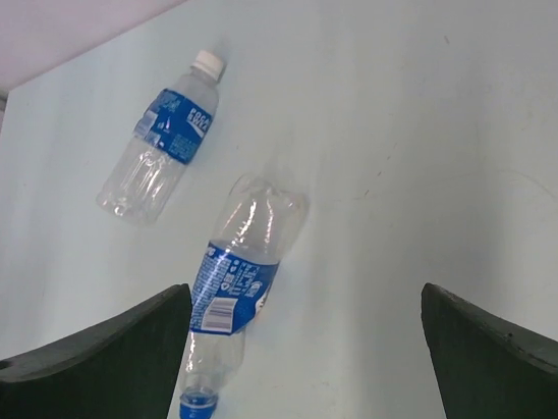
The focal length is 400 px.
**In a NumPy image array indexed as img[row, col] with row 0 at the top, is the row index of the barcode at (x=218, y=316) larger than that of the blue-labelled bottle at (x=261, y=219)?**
Yes.

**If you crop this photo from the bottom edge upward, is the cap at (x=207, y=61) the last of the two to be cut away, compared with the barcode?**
Yes.

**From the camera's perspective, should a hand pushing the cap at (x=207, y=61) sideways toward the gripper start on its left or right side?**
Left.

